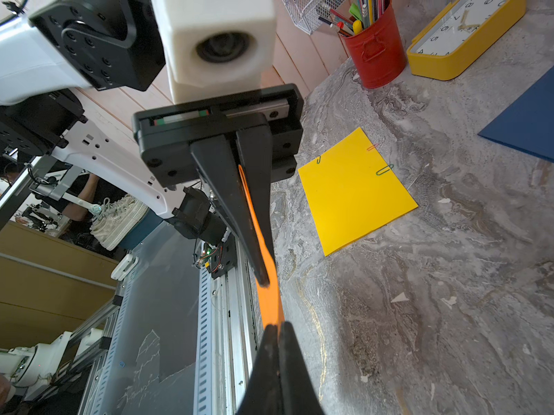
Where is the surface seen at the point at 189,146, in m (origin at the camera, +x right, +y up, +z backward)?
(-0.047, 0.031, -0.125)

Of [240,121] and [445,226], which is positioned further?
[445,226]

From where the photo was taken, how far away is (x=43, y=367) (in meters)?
0.75

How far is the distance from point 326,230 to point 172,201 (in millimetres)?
286

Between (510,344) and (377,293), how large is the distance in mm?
123

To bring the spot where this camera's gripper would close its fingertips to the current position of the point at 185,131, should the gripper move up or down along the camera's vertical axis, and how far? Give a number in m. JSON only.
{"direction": "up", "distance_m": 0.086}

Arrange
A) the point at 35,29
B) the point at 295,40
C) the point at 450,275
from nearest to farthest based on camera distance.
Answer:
1. the point at 35,29
2. the point at 450,275
3. the point at 295,40

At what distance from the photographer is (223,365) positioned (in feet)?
1.31

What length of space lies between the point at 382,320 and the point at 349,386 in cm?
8.0

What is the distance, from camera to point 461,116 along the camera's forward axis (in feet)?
1.12

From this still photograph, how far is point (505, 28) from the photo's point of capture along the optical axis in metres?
0.36

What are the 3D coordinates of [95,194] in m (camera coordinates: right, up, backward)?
(-0.703, 0.046, -0.908)

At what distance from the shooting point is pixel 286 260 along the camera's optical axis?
42.3 centimetres

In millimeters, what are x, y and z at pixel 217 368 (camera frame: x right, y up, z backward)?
(-102, -258, -402)

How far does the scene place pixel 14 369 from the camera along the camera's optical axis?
71.6cm

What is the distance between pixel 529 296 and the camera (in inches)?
8.49

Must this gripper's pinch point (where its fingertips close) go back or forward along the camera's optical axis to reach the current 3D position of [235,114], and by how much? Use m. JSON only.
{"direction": "forward", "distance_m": 0.030}

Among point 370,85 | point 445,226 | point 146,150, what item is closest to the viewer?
point 146,150

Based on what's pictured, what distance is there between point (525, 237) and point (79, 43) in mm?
432

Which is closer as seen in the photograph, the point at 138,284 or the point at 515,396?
the point at 515,396

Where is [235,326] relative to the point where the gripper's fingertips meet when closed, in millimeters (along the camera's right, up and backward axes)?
(-78, -151, -329)

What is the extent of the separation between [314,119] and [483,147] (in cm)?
35.8

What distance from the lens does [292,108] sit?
5.47 inches

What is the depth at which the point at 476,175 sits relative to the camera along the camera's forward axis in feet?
0.95

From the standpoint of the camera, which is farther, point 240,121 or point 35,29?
point 35,29

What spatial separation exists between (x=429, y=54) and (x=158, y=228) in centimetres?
90.7

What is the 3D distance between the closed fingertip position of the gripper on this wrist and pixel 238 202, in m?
0.06
